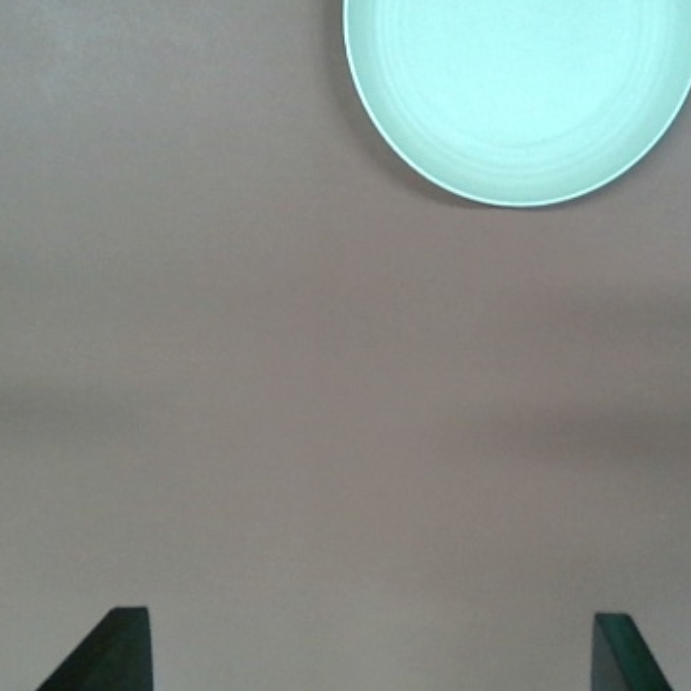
* **the green plate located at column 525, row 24 L-R distance from jaws:** 7.7 centimeters right
* **Fingers up or down in cam image for the green plate:** up
* **forward distance from the gripper tips along the gripper's axis to the green plate:** 34.7 centimeters
